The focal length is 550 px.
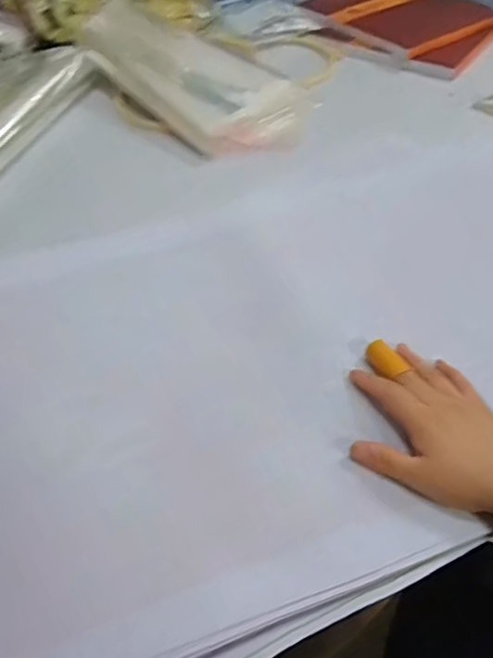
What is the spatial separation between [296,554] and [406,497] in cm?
9.3

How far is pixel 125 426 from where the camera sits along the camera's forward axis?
46.8 centimetres

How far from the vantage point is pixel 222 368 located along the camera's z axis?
0.504 meters

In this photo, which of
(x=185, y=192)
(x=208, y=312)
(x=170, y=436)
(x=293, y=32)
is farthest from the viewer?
(x=293, y=32)

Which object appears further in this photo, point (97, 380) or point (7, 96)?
point (7, 96)

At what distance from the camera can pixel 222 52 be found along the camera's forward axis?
84.0 centimetres

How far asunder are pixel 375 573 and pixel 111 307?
1.181 ft

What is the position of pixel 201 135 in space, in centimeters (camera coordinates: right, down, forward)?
(-6.2, -26.7, 77.7)

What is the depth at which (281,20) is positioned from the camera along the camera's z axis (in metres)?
0.982

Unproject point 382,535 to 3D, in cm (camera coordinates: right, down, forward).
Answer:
(10.0, 15.2, 39.1)

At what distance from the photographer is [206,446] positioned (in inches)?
17.86

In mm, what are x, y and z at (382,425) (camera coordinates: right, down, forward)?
(114, 81, 452)

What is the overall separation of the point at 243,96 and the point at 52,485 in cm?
62.0

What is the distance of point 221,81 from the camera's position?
2.689 feet

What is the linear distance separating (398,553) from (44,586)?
9.73 inches

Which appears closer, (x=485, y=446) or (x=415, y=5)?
(x=485, y=446)

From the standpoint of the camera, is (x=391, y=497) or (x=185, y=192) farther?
(x=185, y=192)

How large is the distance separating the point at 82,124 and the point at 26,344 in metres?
0.377

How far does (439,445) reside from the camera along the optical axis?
39.9 centimetres

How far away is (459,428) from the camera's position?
0.409 meters

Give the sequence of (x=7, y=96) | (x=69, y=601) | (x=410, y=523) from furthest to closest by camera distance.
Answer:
(x=7, y=96) → (x=410, y=523) → (x=69, y=601)

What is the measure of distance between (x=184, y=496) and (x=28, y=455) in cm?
13.5

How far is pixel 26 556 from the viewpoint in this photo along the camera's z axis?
37.2 centimetres
